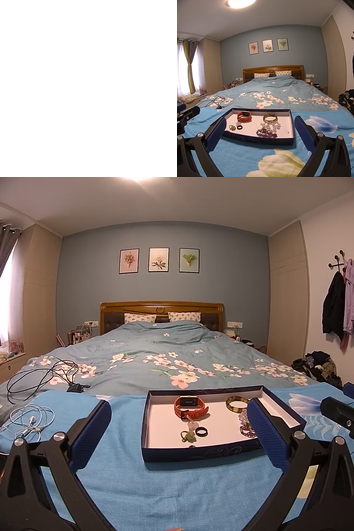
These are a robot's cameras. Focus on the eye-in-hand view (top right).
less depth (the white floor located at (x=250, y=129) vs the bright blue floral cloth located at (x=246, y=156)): The bright blue floral cloth
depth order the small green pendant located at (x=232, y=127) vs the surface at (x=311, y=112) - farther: The surface at (x=311, y=112)
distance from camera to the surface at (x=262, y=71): 93.5 inches
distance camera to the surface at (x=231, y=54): 101.8 inches
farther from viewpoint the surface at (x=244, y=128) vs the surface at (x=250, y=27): The surface at (x=250, y=27)
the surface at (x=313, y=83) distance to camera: 86.4 inches
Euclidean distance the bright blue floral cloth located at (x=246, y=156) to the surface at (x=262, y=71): 91.0 inches
